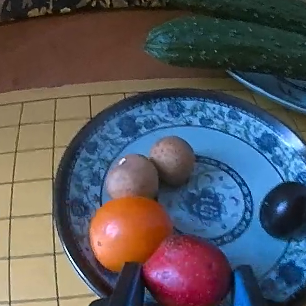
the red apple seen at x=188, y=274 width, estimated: 0.030 m
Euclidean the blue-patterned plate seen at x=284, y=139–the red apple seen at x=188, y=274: 0.124 m
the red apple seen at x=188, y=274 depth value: 0.109 m
